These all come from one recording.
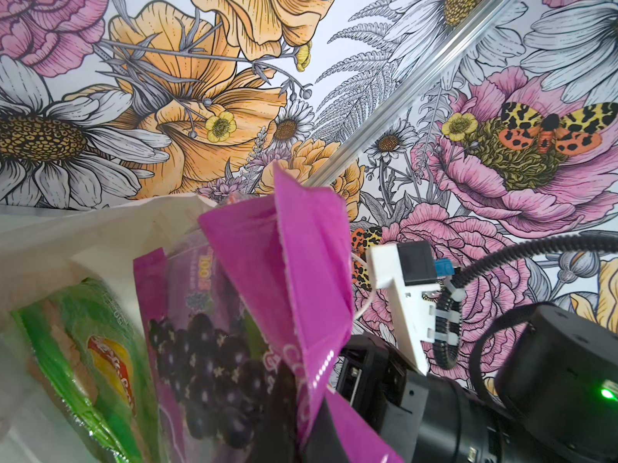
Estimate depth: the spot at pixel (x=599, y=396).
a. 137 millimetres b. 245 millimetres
a
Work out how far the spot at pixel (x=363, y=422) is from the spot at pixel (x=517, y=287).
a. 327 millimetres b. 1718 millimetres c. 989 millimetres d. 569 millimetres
d
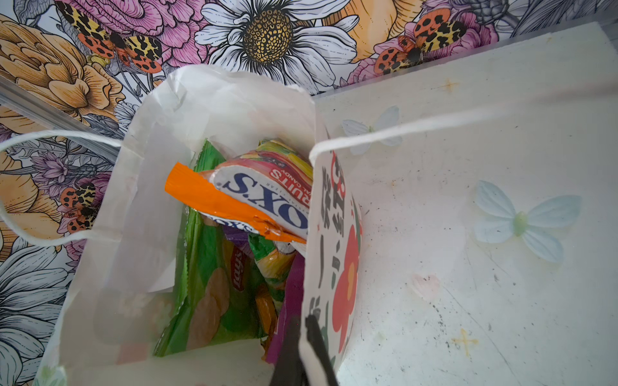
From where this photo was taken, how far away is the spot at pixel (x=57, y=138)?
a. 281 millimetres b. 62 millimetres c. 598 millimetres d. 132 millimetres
c
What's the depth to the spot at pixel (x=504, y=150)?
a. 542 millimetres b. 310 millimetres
b
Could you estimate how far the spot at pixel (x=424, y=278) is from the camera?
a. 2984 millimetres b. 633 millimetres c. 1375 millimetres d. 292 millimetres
d
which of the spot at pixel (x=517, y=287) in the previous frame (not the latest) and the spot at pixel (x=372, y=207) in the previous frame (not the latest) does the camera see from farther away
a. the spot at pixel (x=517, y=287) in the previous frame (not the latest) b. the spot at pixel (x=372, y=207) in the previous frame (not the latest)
b
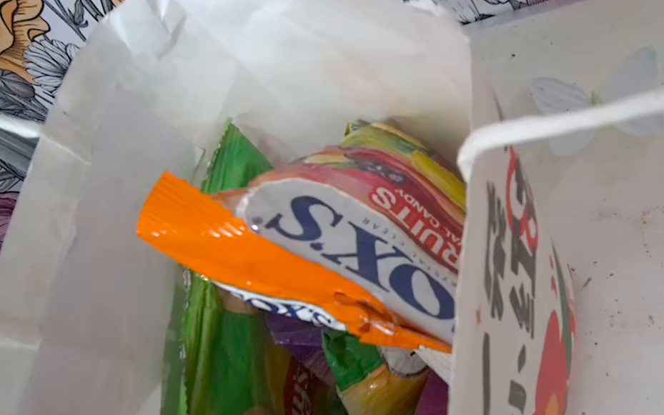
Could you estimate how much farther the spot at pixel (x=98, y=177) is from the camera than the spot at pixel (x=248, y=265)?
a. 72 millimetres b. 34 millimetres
a
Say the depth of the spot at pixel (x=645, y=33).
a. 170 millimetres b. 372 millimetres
b
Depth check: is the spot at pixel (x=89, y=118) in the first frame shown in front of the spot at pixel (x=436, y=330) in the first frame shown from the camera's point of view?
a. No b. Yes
a
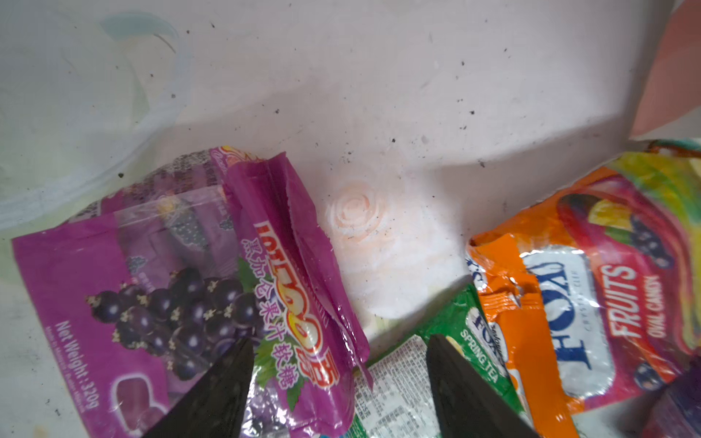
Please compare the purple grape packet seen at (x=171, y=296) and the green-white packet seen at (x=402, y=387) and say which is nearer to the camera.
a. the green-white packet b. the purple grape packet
b
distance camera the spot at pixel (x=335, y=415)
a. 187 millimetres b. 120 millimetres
b
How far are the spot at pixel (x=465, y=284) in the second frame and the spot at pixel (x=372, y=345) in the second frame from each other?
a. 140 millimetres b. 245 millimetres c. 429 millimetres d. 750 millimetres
a
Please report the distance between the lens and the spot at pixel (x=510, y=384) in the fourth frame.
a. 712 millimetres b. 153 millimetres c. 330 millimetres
b
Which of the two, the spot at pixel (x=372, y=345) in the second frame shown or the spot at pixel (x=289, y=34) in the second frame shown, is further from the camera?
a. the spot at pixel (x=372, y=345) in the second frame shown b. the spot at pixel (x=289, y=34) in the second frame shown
b
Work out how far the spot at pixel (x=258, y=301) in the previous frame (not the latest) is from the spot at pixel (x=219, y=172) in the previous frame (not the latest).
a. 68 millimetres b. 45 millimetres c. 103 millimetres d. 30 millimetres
c
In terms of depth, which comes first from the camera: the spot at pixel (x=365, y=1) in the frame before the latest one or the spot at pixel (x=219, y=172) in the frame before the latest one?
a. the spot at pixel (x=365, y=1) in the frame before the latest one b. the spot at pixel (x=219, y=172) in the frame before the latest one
a
